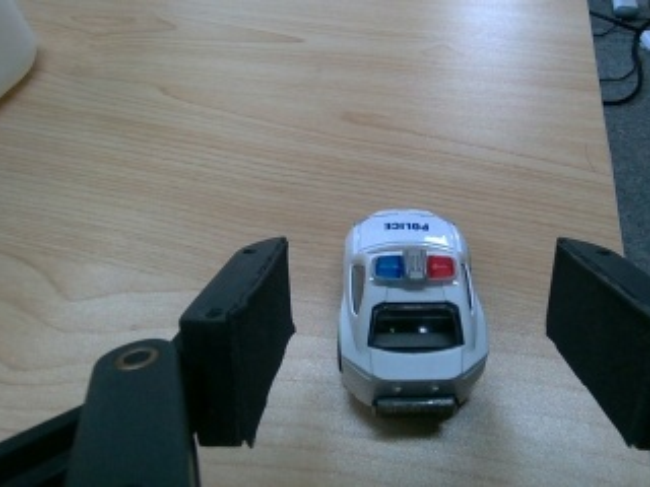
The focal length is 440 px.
(1) narrower than 0.05 metres, the small white toy police car? Answer yes or no.
Solution: yes
